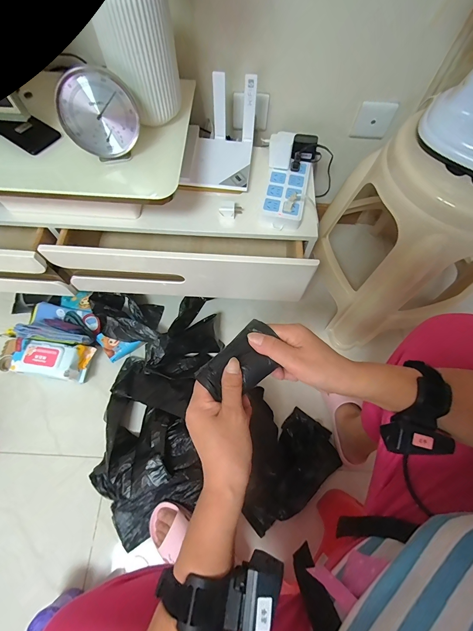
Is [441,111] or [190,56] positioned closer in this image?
[441,111]

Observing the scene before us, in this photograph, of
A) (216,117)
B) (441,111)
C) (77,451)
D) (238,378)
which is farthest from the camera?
(77,451)

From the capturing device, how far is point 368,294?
2.247 feet

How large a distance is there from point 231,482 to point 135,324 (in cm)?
60.9

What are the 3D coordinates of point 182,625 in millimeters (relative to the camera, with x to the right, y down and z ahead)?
(-41, 232, 215)

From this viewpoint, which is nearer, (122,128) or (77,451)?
(122,128)

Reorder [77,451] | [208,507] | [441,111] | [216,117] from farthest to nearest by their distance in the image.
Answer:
[77,451] > [216,117] > [441,111] > [208,507]

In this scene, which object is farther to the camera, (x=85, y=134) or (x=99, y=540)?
(x=99, y=540)

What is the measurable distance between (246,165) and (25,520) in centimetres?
97.2

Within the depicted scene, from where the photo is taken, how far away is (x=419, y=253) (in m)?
0.553

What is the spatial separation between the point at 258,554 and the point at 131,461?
1.609 ft

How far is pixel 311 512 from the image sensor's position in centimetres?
67.4

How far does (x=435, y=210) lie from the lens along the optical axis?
475 mm

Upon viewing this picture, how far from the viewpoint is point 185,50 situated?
2.013 ft

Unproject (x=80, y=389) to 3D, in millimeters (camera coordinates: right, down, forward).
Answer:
(-422, 200, 778)

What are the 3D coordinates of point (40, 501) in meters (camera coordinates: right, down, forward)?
(-0.467, 0.444, 0.684)

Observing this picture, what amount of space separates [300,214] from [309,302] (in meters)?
0.341

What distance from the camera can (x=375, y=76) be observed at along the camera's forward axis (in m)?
0.628

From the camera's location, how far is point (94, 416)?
30.23 inches

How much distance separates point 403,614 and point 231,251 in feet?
2.364

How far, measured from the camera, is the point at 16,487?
0.693 metres

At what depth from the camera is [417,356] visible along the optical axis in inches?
17.34

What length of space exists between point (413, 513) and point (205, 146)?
80.0 cm
